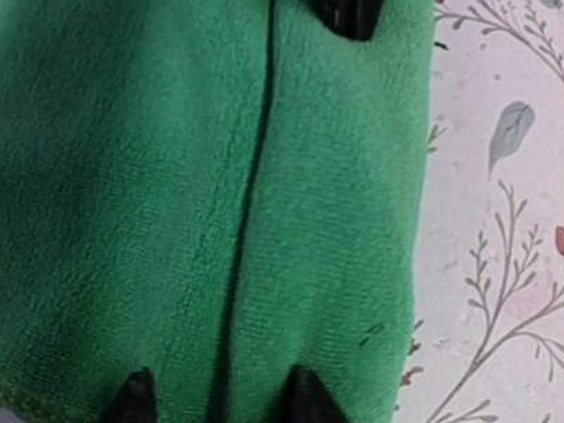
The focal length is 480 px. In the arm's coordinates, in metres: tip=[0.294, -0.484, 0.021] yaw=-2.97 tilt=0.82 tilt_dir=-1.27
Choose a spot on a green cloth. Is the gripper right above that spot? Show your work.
Green cloth: at (91, 157)
Spot straight below the gripper: (223, 391)
Offset right in the image ≈ -0.035 m
Offset up in the image ≈ 0.057 m
Image right, in the arm's axes = (cos(yaw), sin(yaw)) = (cos(-2.97), sin(-2.97)) = (-0.985, -0.171)
Image up, in the arm's axes = (-sin(yaw), cos(yaw)) = (0.171, -0.985)
Move = offset right * image right + offset up * image up = -0.035 * (-0.985, -0.171) + 0.057 * (0.171, -0.985) = (0.044, -0.050) m
Target = tip + move = (0.294, -0.484) + (0.044, -0.050) = (0.338, -0.534) m
Distance to move = sqrt(0.044^2 + (-0.050)^2) = 0.067 m
Lined up (within 0.02 m)? 0.067 >= 0.02, so no
